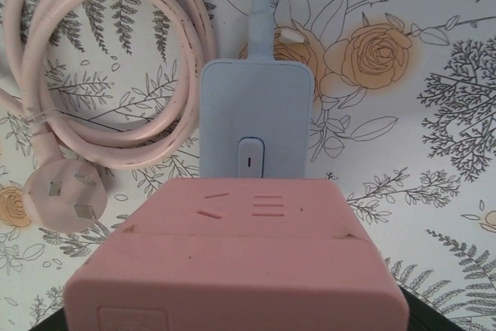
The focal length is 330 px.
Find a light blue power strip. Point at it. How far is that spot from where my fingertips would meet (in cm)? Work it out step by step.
Where the fingertips would meet: at (243, 289), depth ≈ 9.5 cm
Light blue power strip: at (256, 89), depth ≈ 12.2 cm
Ahead = object depth - fingertip depth = 12.2 - 9.5 = 2.7 cm
Right of the fingertips ≈ 0.5 cm
Down from the fingertips ≈ -6.6 cm
Straight-line distance = √(ahead² + right² + down²) = √(2.7² + 0.5² + (-6.6)²) = 7.1 cm
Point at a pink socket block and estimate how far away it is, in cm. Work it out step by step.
Pixel: (238, 268)
Edge pixels: (83, 265), (384, 265)
Size in the image = 384 - 83 = 301 px
Physical size ≈ 5.5 cm
Depth = focal length · physical size / size in the image = 330 · 5.5 / 301 = 6.0 cm
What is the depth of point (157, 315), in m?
0.056
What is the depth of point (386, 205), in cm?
15.2
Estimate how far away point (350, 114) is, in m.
0.144
